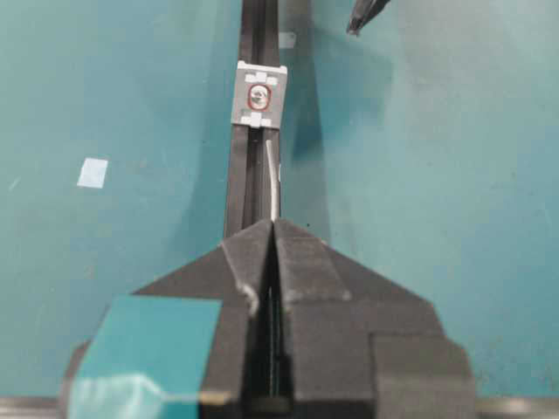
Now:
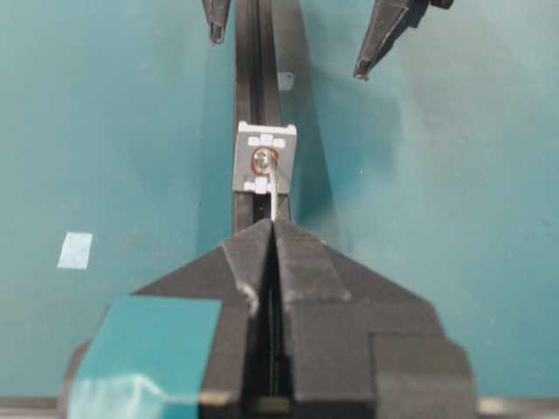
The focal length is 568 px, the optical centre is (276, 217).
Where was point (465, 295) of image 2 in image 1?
[435, 229]
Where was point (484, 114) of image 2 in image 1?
[471, 77]
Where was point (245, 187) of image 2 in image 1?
[242, 120]
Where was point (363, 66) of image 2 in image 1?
[355, 23]
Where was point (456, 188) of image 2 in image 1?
[437, 140]
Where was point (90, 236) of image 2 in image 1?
[105, 162]
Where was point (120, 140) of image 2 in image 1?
[135, 83]
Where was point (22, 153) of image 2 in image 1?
[47, 90]
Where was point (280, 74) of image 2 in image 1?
[284, 33]
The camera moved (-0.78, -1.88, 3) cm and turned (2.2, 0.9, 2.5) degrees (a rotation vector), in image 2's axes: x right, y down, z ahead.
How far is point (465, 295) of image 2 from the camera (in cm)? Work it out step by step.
Match in image 1: (435, 229)
Lens distortion: small
Corrected for the turn = (435, 229) rotated by (-2.2, -0.9, -2.5) degrees = (426, 244)
Disparity in y = 244 - 295 = -51 px
Pixels from centre = 244 - 217 = 27 px
Depth = (focal length × move down - pixels from centre × move ahead) / disparity = (568 × (-1.88) - 27 × 3) / (-51) = (-1067.84 - 81) / (-51) = -1148.84 / (-51) = 22.5 cm
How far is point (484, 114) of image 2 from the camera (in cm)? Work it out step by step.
Match in image 1: (471, 77)
Lens distortion: small
Corrected for the turn = (471, 77) rotated by (-2.2, -0.9, -2.5) degrees = (454, 93)
Disparity in x = 454 - 484 = -30 px
Pixels from centre = 454 - 276 = 178 px
Depth = (focal length × move right - pixels from centre × move ahead) / disparity = (568 × (-0.78) - 178 × 3) / (-30) = (-443.04 - 534) / (-30) = -977.04 / (-30) = 32.6 cm
